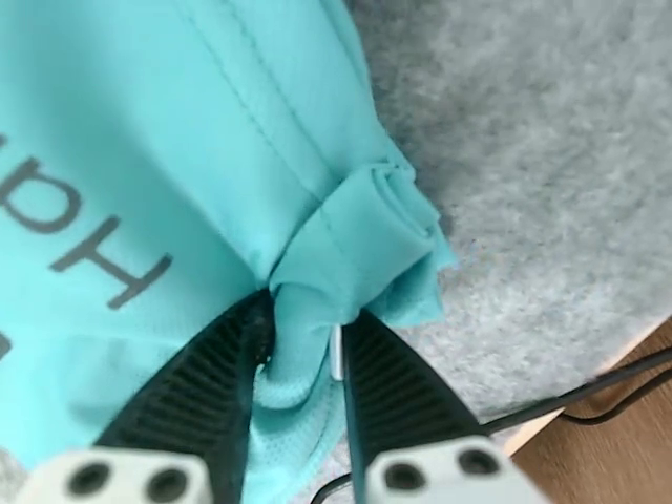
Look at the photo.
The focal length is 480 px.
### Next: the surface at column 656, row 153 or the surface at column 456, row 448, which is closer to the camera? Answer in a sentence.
Of the surface at column 656, row 153 and the surface at column 456, row 448, the lower depth value goes to the surface at column 456, row 448.

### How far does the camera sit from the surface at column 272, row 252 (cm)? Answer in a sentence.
Looking through the camera, the surface at column 272, row 252 is about 12.5 cm away.

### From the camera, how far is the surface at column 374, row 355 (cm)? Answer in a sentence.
The surface at column 374, row 355 sits 10.5 cm from the camera.

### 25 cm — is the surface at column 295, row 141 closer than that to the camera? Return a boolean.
True

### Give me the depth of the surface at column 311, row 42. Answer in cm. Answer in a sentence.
Along the camera's viewing axis, the surface at column 311, row 42 is 10.4 cm out.

